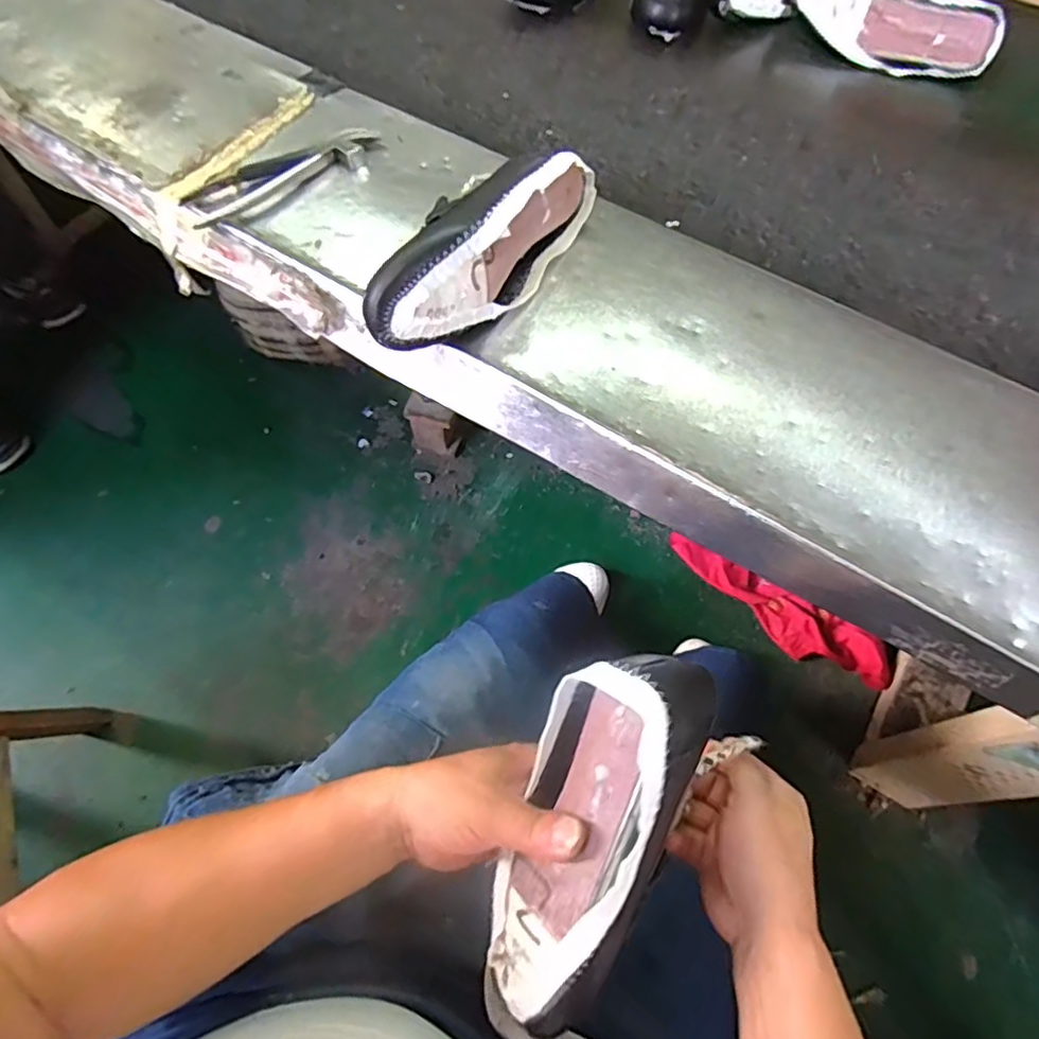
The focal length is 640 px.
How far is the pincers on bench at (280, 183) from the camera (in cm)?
58.5
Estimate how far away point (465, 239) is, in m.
0.462
